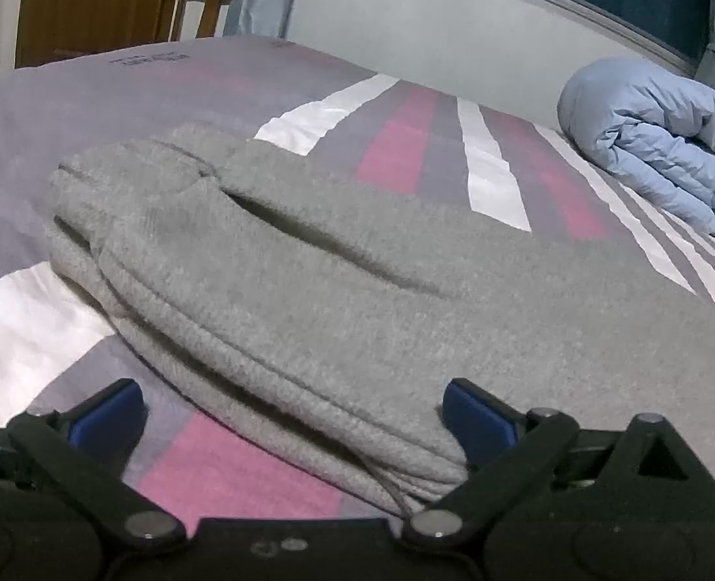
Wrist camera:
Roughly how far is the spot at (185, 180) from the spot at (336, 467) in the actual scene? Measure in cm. 13.9 cm
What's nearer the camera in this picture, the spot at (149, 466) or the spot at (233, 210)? The spot at (149, 466)
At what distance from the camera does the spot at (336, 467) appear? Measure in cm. 13.7 cm
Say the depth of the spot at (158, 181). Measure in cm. 18.6 cm
